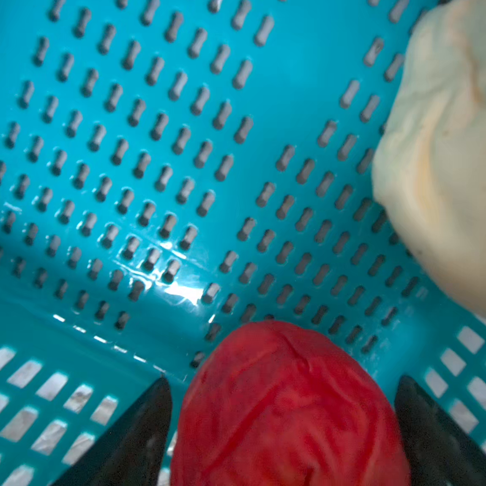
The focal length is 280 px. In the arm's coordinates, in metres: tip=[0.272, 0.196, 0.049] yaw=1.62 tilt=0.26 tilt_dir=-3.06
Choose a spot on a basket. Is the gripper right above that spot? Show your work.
Basket: pixel (105, 154)
Spot straight below the gripper: (282, 333)
Gap right in the image ≈ -0.068 m
Gap up in the image ≈ 0.072 m
Image right, in the arm's axes = (cos(yaw), sin(yaw)) = (cos(1.62), sin(1.62)) = (-0.049, 0.999)
Image up, in the arm's axes = (-sin(yaw), cos(yaw)) = (-0.999, -0.049)
Move = gap right × image right + gap up × image up = -0.068 × (-0.049, 0.999) + 0.072 × (-0.999, -0.049) = (-0.069, -0.071) m
Goal = tip + move = (0.272, 0.196) + (-0.069, -0.071) = (0.203, 0.125) m
Length of the move = √((-0.069)² + (-0.071)²) = 0.099 m
Lined up (within 0.02 m)? 0.099 ≥ 0.02, so no
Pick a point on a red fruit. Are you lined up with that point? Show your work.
Red fruit: pixel (288, 417)
Spot straight below the gripper: (282, 333)
Gap right in the image ≈ 0.003 m
Gap up in the image ≈ 0.014 m (measured in the arm's xy plane; from this camera angle, the point appears below the landing spot)
Image right, in the arm's axes = (cos(yaw), sin(yaw)) = (cos(1.62), sin(1.62)) = (-0.049, 0.999)
Image up, in the arm's axes = (-sin(yaw), cos(yaw)) = (-0.999, -0.049)
Move = gap right × image right + gap up × image up = 0.003 × (-0.049, 0.999) + 0.014 × (-0.999, -0.049) = (-0.014, 0.002) m
Goal = tip + move = (0.272, 0.196) + (-0.014, 0.002) = (0.258, 0.198) m
Length of the move = √((-0.014)² + 0.002²) = 0.014 m
Lined up (within 0.02 m)? 0.014 < 0.02, so yes
